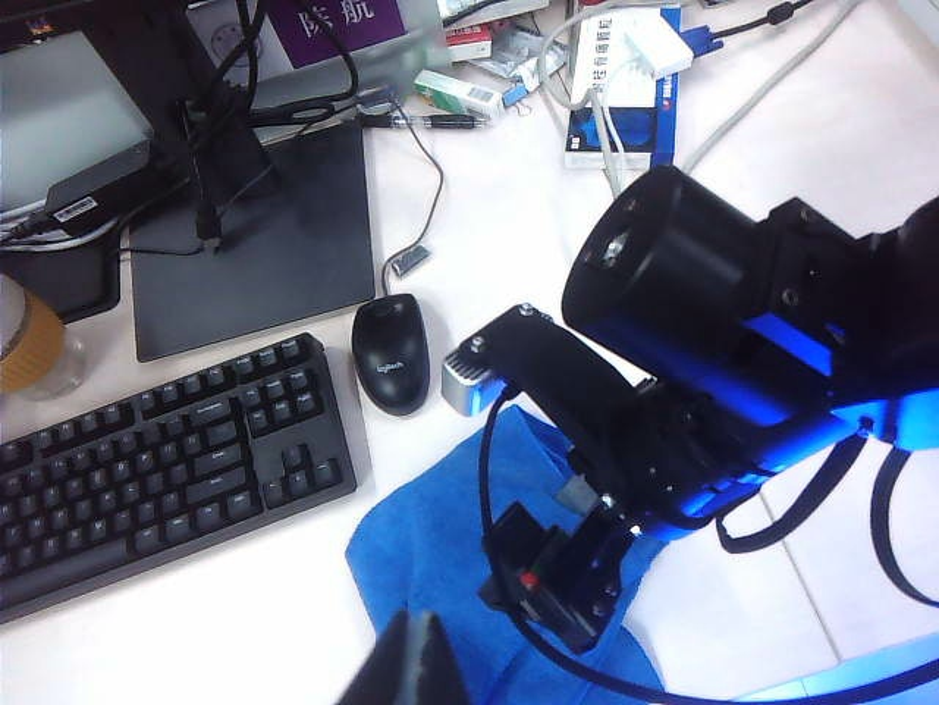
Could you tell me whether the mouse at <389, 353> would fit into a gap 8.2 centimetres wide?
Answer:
Yes
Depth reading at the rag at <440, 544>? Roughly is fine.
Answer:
About 46 centimetres
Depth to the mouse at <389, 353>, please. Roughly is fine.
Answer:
About 53 centimetres
